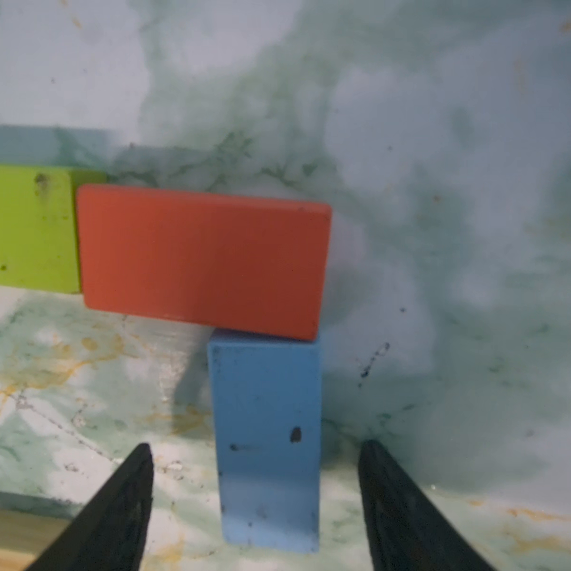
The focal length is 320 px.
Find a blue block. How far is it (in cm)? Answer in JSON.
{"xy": [265, 371], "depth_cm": 7.9}
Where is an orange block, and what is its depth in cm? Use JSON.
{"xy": [217, 260], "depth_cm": 7.4}
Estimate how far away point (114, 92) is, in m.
0.084
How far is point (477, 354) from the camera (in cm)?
8.5
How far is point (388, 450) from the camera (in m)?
0.096
